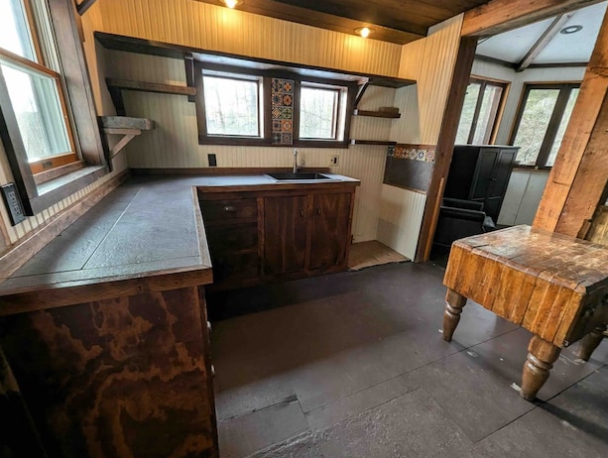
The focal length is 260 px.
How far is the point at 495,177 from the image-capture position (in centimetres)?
363

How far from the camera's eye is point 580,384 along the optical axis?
1549 millimetres

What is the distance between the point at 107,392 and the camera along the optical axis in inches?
31.4

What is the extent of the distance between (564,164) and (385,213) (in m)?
1.87

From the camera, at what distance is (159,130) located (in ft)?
7.48

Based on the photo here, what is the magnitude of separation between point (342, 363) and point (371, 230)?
224cm

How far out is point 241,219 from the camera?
7.08ft

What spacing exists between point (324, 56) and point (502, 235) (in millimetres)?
2317

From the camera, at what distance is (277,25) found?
238 cm

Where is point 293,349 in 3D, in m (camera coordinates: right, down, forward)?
(-0.07, 0.80, 1.73)

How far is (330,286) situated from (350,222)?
67 cm

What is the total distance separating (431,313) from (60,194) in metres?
2.50

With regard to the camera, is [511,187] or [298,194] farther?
[511,187]

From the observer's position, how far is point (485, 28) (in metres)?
2.12

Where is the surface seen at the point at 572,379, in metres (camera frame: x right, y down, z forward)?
(1.62, 0.90, 1.58)

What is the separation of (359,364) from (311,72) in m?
2.54

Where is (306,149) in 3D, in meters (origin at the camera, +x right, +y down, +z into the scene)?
(0.03, -0.90, 2.89)

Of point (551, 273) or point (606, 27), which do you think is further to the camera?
point (606, 27)

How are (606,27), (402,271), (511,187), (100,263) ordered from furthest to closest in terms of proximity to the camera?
(511,187) → (402,271) → (606,27) → (100,263)

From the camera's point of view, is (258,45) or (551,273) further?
(258,45)

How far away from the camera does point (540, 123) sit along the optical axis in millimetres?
4010

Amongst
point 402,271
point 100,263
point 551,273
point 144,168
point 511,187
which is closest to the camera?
point 100,263

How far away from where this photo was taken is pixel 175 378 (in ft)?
2.84
